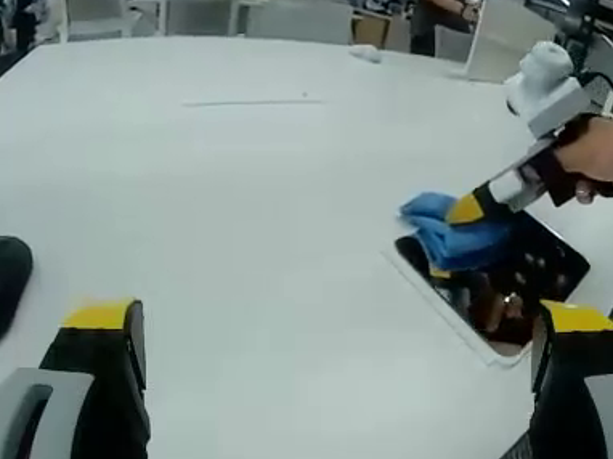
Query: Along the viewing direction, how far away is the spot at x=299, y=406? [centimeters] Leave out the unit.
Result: 20.4
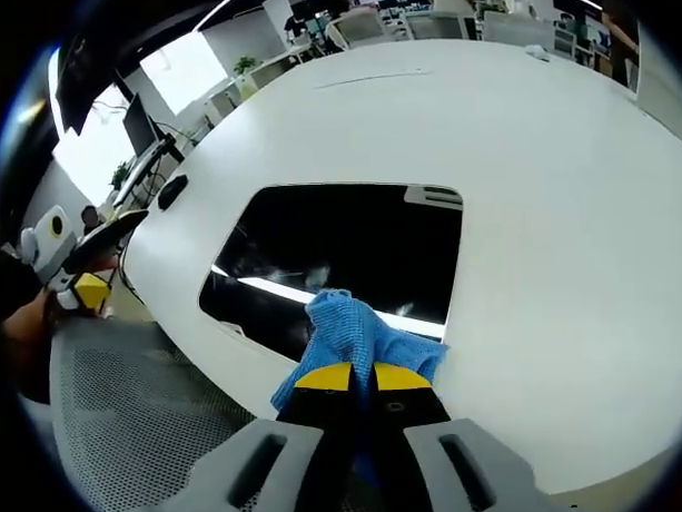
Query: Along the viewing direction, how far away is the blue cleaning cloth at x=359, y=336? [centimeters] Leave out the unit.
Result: 10.2
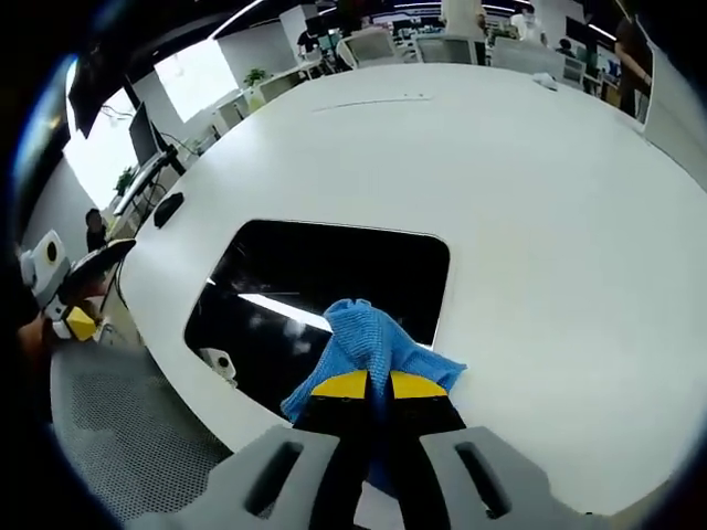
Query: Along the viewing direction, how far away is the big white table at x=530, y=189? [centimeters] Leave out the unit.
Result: 18.4
